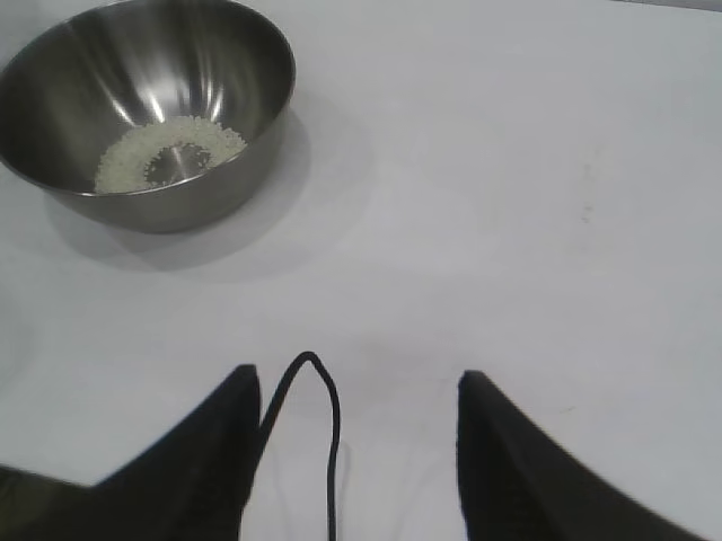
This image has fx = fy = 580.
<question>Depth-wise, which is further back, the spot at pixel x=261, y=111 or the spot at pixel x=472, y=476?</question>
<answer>the spot at pixel x=261, y=111</answer>
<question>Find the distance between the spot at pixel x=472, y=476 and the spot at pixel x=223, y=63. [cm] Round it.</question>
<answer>40 cm</answer>
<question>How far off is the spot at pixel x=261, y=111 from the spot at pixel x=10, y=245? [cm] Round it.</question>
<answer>19 cm</answer>
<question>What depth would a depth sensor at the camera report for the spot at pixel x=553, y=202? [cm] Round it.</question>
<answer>39 cm</answer>
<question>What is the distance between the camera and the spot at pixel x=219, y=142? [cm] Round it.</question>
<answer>43 cm</answer>
